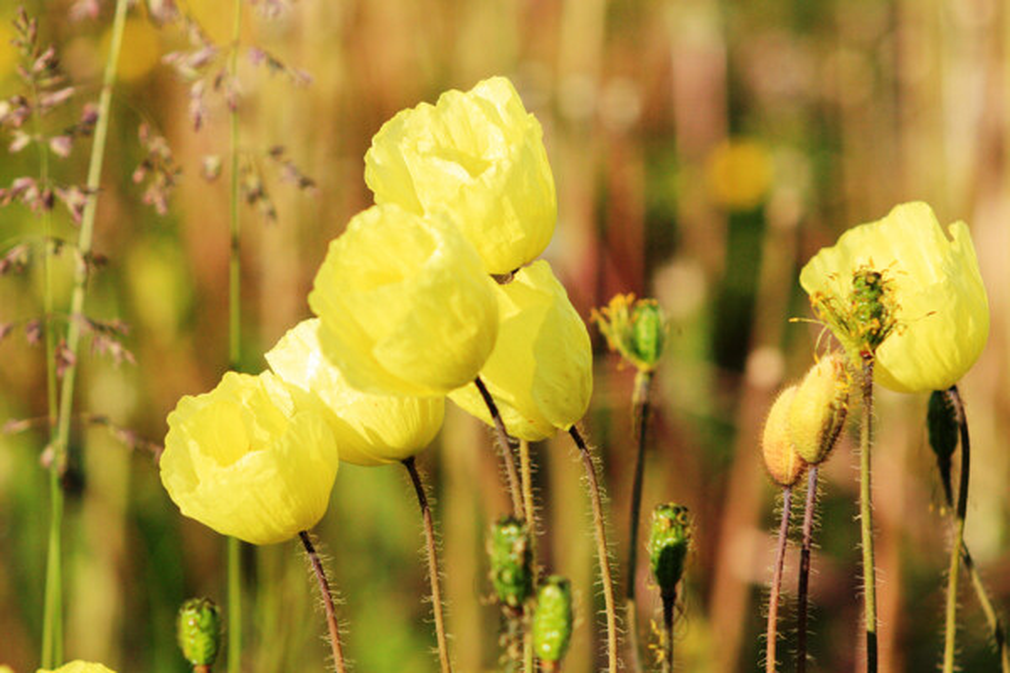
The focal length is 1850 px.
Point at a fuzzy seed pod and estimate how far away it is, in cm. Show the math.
Pixel: (820, 409)
Endpoints: (807, 461), (834, 354)
Size in pixels = √((834 - 807)² + (461 - 354)²) = 110 px
Actual size ≈ 1.9 cm
Distance from the camera = focal length · actual size / size in pixels = 1850 · 1.9 / 110 = 32.0 cm
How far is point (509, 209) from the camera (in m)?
0.323
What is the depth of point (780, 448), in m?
0.328
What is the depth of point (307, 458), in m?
0.312
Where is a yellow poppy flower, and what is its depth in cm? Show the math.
Pixel: (472, 170)
Endpoints: (394, 116), (552, 229)
Size in pixels = √((552 - 394)² + (229 - 116)²) = 194 px
Actual size ≈ 3.5 cm
Distance from the camera = focal length · actual size / size in pixels = 1850 · 3.5 / 194 = 33.4 cm
